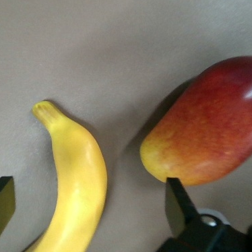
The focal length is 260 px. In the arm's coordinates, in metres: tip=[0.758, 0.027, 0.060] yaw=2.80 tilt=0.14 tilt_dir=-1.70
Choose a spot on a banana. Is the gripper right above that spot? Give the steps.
Banana: pixel (76, 178)
Going straight down, the gripper lands at: (94, 177)
Gap right in the image ~ -0.014 m
Gap up in the image ~ -0.001 m
Image right, in the arm's axes = (cos(yaw), sin(yaw)) = (cos(2.80), sin(2.80)) = (-0.942, 0.335)
Image up, in the arm's axes = (-sin(yaw), cos(yaw)) = (-0.335, -0.942)
Move = gap right * image right + gap up * image up = -0.014 * (-0.942, 0.335) + (-0.001) * (-0.335, -0.942) = (0.014, -0.004) m
New position = tip + move = (0.758, 0.027) + (0.014, -0.004) = (0.772, 0.023) m
Length of the move = sqrt(0.014**2 + (-0.004)**2) = 0.015 m
Lined up (within 0.02 m)? 0.015 < 0.02, so yes
